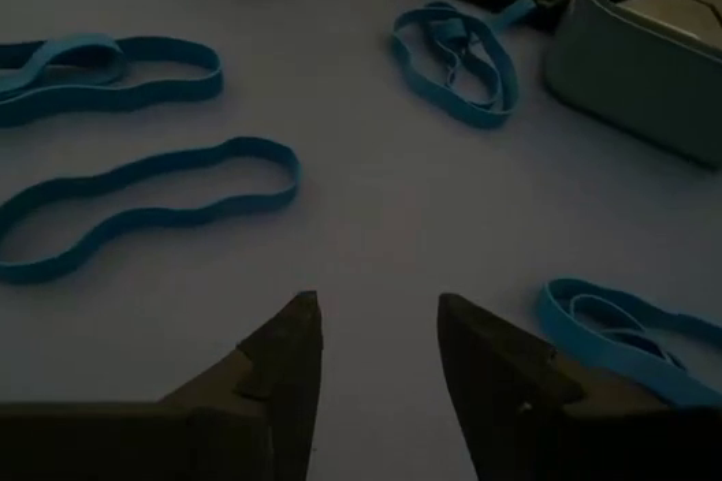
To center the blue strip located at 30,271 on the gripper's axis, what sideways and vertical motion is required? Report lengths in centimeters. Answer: Left: 14.2 cm, then down: 2.0 cm.
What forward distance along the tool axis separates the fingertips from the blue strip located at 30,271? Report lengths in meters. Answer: 0.072 m.
